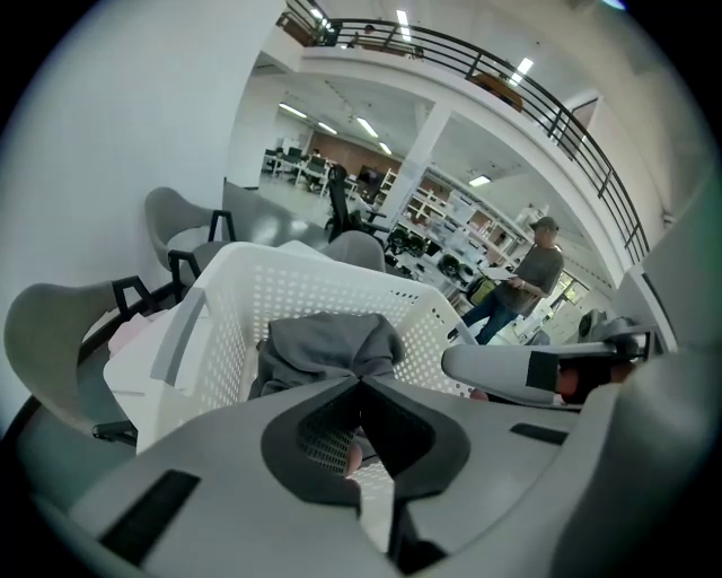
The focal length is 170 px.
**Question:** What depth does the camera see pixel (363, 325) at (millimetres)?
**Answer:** About 269 mm.

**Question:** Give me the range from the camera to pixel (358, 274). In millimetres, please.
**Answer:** About 255 mm.

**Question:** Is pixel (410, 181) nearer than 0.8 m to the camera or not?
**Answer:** No.

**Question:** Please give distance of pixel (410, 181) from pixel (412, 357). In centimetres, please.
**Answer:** About 228.3 cm.

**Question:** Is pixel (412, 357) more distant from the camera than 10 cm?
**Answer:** Yes.

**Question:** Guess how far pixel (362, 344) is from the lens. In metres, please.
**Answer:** About 0.266 m.

